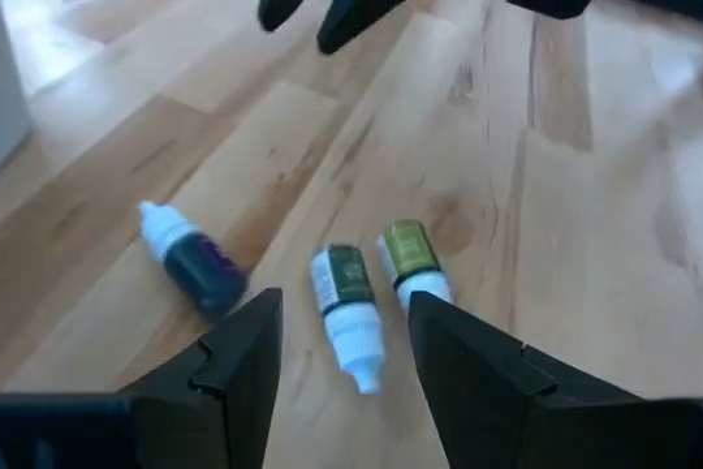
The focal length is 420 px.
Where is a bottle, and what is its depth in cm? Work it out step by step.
Pixel: (201, 269)
Edge pixels: (168, 273), (206, 235)
Size in pixels = √((206 − 168)² + (273 − 235)²) = 54 px
Real size ≈ 1.8 cm
Distance = focal length × real size ÷ size in pixels = 420 × 1.8 ÷ 54 = 14.0 cm
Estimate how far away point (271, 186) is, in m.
0.183
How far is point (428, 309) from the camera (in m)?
0.094
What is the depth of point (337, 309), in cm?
13.6
